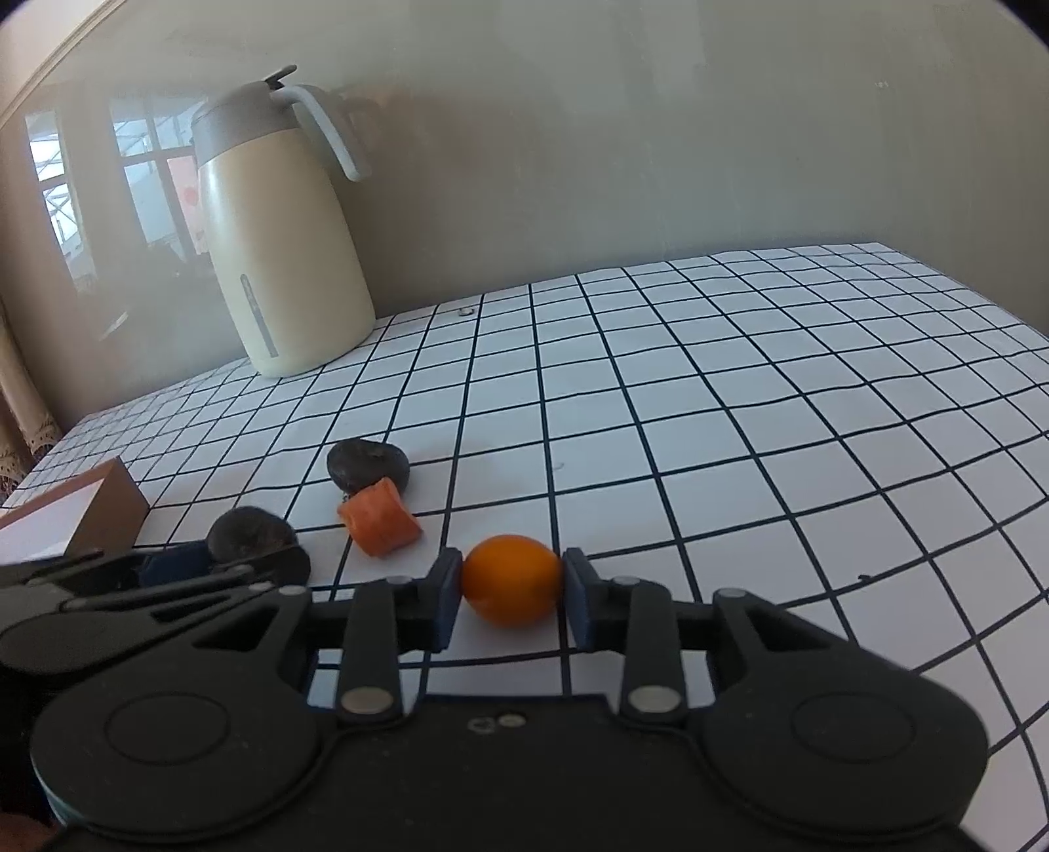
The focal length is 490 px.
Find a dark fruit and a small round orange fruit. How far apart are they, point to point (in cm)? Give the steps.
Dark fruit: pixel (358, 463), depth ≈ 22.0 cm
Small round orange fruit: pixel (511, 575), depth ≈ 13.1 cm
Gap in the image plane ≈ 7.6 cm
Depth gap = 22.0 − 13.1 = 8.9 cm
Total distance = √(gap in the image plane² + depth gap²) = √(7.6² + 8.9²) = 11.7 cm
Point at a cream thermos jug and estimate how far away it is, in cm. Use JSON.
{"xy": [282, 250], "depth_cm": 34.8}
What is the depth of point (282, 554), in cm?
18.0
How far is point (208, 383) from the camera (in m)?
0.462
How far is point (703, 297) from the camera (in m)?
0.361
